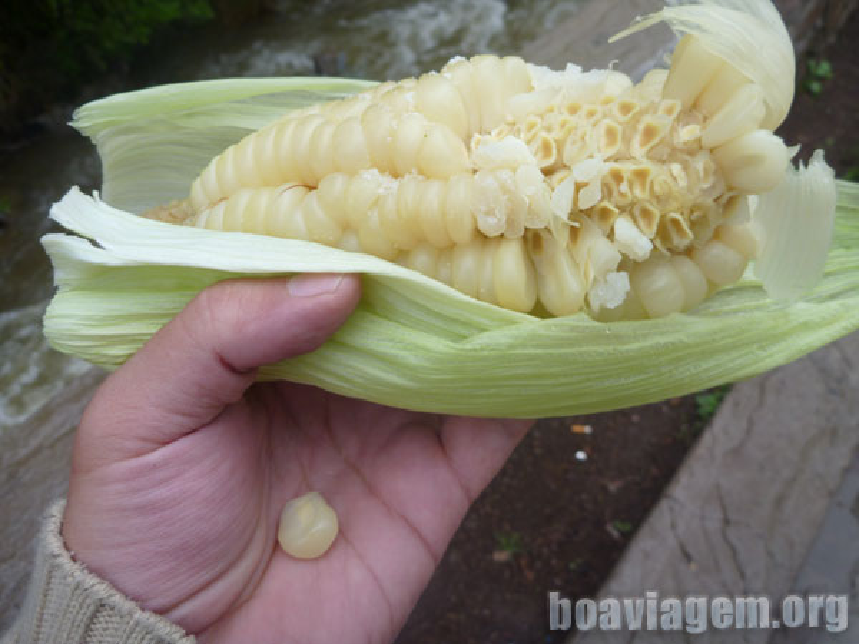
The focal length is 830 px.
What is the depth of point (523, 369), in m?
0.173
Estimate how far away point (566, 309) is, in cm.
16.6
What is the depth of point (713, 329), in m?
0.177
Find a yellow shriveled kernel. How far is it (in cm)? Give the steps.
Pixel: (307, 527)
Opposite edges: (297, 557), (318, 493)
Apparent size = √((318 - 297)² + (557 - 493)²) = 67 px
Actual size ≈ 1.7 cm
Depth = focal length × actual size / apparent size = 830 × 1.7 / 67 = 21.1 cm
